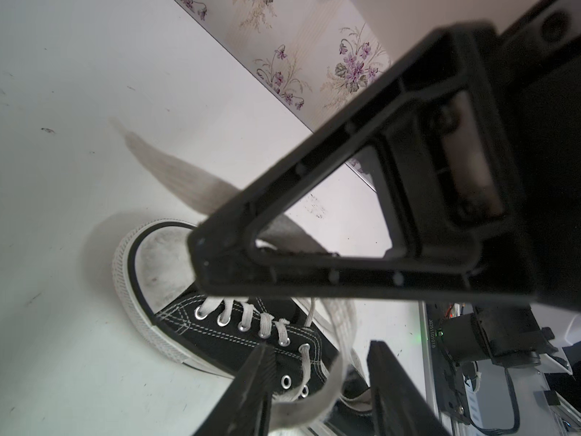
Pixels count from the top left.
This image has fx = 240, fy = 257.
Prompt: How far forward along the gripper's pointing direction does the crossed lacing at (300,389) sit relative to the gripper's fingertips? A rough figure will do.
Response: 5 cm

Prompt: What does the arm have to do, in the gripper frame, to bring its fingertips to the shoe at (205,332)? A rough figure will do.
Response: Left: 8 cm; down: 5 cm; forward: 5 cm

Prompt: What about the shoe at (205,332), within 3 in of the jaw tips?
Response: No

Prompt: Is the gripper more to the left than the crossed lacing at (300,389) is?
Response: No

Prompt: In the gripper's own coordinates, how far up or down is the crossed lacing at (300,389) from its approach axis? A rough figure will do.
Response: Down: 11 cm

